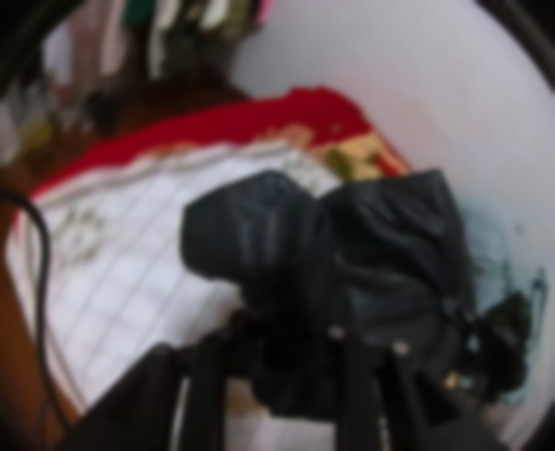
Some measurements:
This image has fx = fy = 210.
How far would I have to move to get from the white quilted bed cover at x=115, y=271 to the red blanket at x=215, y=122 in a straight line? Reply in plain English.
Roughly 17.2 inches.
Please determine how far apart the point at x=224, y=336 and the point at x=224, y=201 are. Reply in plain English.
I get 2.2 inches.
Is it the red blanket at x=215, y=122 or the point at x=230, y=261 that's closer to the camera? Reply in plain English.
The point at x=230, y=261 is closest.
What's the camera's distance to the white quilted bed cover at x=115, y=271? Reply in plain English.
Around 10.0 inches.
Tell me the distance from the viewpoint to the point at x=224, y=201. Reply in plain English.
About 2.9 inches from the camera.
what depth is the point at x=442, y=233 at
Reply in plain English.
6.6 inches from the camera.
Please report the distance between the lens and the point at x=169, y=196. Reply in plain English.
It's roughly 14.0 inches from the lens.
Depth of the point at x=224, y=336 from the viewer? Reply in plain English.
Depth: 3.1 inches.
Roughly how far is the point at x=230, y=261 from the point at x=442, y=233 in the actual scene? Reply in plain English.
It's about 8.0 inches.
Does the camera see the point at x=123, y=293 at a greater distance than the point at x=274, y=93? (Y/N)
N
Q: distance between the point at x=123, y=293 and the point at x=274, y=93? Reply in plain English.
About 56.8 inches apart.
